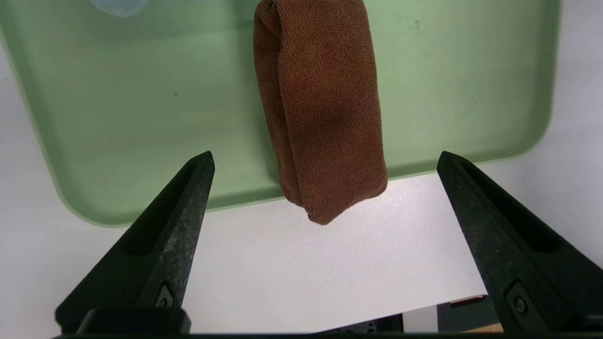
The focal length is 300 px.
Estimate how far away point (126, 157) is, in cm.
22.5
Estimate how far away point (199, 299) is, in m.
0.262
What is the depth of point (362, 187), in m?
0.202
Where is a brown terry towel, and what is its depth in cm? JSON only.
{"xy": [313, 44], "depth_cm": 17.1}
